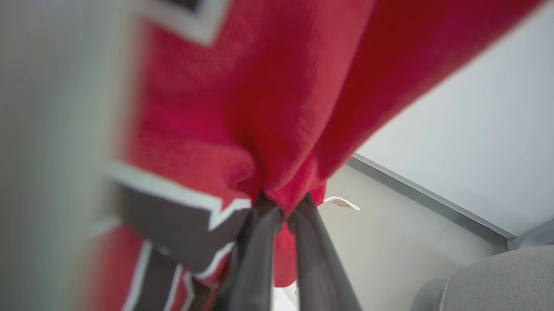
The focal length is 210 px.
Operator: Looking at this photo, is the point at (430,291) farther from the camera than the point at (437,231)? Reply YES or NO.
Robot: NO.
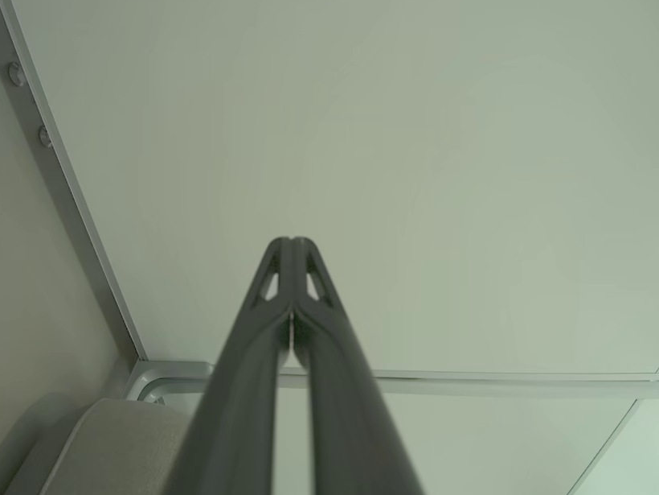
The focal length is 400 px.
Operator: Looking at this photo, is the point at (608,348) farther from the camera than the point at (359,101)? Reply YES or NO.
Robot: YES.
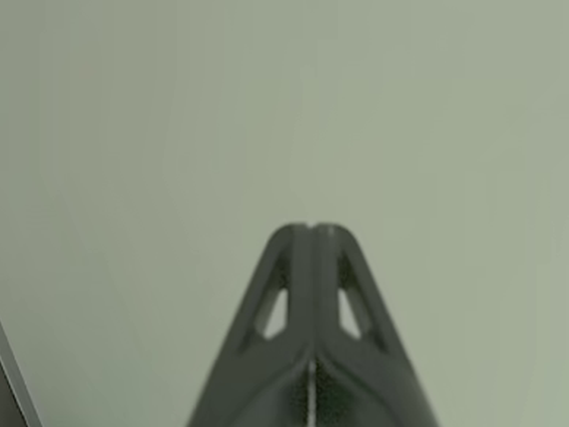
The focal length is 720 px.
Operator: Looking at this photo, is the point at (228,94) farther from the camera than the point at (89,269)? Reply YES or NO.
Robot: NO.
